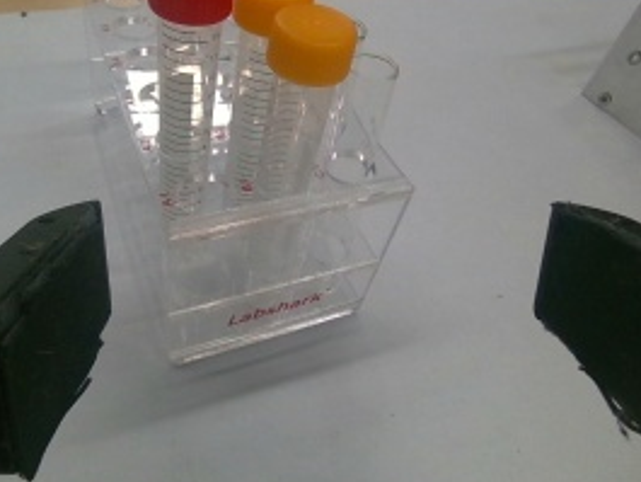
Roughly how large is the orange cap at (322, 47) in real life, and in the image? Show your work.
True size ≈ 2.0 cm
Endpoints: (269, 35), (352, 54)
Size in the image = √((352 - 269)² + (54 - 35)²) = 85 px
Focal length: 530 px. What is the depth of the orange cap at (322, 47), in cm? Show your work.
Distance = focal length × true size / size in the image = 530 × 2.0 / 85 = 12.5 cm
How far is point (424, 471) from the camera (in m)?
0.176
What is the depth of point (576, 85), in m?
0.362
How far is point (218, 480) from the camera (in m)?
0.166
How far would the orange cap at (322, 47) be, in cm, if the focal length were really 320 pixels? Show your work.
Distance = focal length × true size / size in the image = 320 × 2.0 / 85 = 7.5 cm
